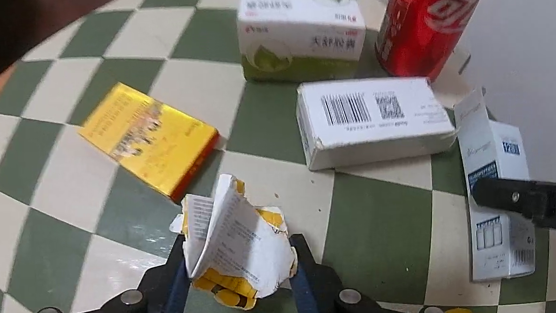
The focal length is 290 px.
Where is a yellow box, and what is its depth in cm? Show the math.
Location: (150, 139)
Endpoints: (126, 169), (167, 105)
Span in the image = √((167 − 126)² + (169 − 105)²) = 76 px
True span ≈ 5.7 cm
Distance from the camera = focal length × true span ÷ span in the image = 290 × 5.7 ÷ 76 = 21.8 cm
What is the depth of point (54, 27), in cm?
105.3
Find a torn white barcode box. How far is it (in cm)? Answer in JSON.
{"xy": [374, 120], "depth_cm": 17.1}
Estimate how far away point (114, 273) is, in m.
0.18
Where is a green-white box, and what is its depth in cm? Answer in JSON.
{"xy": [298, 26], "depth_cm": 17.6}
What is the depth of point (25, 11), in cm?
122.0
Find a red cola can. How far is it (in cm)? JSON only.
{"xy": [428, 12], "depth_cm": 14.6}
